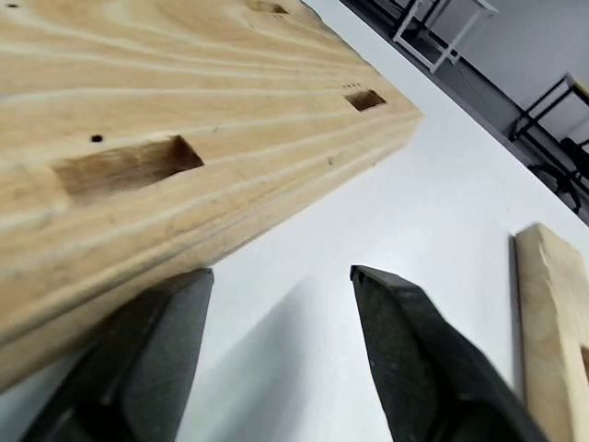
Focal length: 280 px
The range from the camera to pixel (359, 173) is 18.8 centimeters.
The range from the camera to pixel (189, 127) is 9.7 centimeters.
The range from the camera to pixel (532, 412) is 13.0 centimeters.
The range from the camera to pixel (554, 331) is 14.5 centimeters.
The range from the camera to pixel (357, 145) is 15.3 centimeters.
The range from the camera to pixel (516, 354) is 15.9 centimeters.
